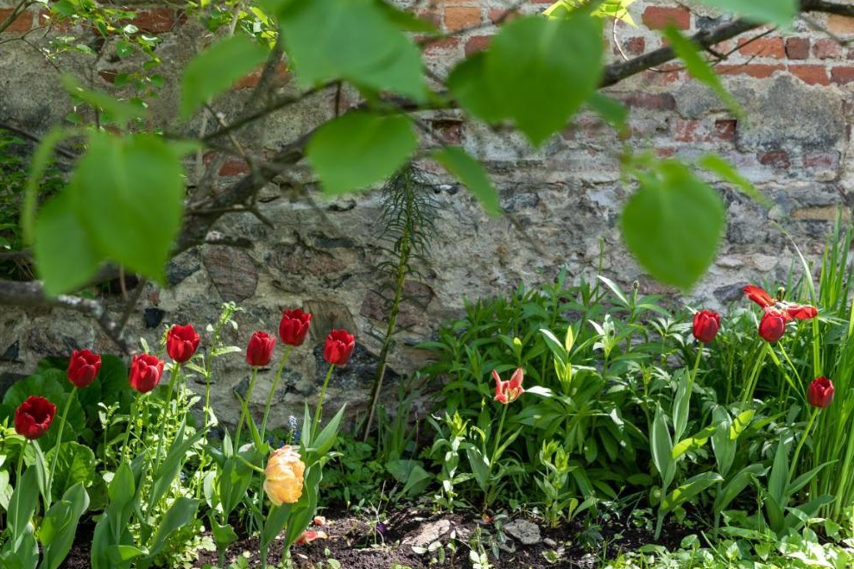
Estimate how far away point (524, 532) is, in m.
2.398
